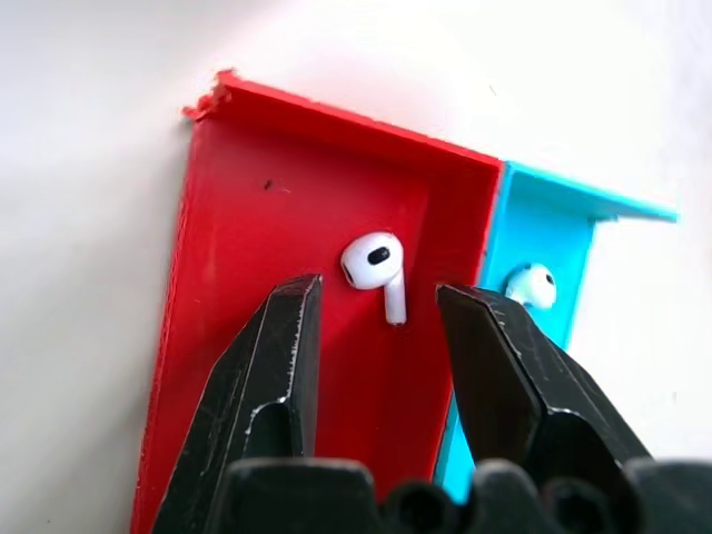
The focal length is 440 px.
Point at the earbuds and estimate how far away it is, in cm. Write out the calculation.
Position in the image: (375, 268)
Endpoints: (347, 280), (404, 277)
Apparent size = √((404 - 347)² + (280 - 277)²) = 57 px
Actual size ≈ 1.8 cm
Depth = focal length × actual size / apparent size = 440 × 1.8 / 57 = 13.9 cm
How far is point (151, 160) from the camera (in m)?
0.113
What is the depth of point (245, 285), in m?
0.123
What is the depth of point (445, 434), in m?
0.117
